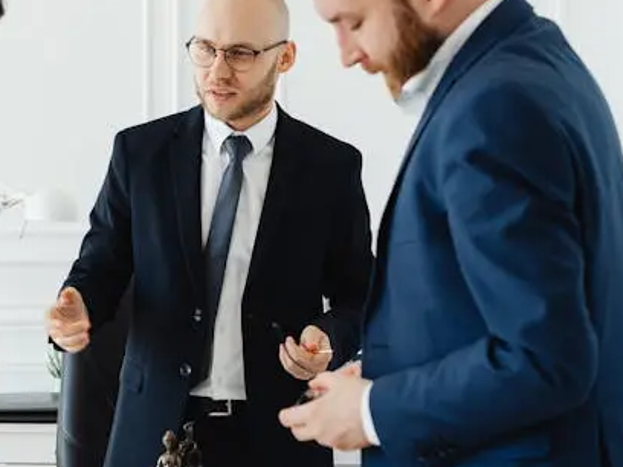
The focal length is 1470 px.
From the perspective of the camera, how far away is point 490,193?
1.75 metres

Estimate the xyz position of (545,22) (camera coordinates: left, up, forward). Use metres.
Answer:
(-0.31, 0.28, 1.96)

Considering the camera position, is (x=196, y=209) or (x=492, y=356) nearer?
(x=492, y=356)

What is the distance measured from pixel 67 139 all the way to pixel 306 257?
1.72 metres

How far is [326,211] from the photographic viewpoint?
3017mm

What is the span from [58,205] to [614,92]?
67.2 inches

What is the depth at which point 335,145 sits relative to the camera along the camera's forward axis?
10.1 feet

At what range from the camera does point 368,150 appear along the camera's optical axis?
4521 millimetres

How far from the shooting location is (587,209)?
1.82m

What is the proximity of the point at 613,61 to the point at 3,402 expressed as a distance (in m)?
2.07

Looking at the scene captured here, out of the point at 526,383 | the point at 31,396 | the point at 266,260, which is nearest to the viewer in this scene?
the point at 526,383

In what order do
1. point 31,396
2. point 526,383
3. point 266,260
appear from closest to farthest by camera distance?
point 526,383 → point 266,260 → point 31,396

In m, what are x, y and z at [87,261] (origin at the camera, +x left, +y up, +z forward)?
(0.47, -0.06, 3.05)

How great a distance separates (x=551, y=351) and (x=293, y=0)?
291cm

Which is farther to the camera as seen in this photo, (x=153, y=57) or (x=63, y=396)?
(x=153, y=57)

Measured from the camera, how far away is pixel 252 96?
3.03m

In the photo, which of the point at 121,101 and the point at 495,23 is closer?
the point at 495,23

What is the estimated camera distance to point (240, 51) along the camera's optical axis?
9.87 ft

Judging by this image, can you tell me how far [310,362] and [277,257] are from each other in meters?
0.39

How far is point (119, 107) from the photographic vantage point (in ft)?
14.8

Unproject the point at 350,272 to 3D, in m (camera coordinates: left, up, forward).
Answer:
(-0.08, -0.08, 3.06)

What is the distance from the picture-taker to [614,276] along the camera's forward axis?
1.88 m

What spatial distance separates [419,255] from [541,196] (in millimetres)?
188
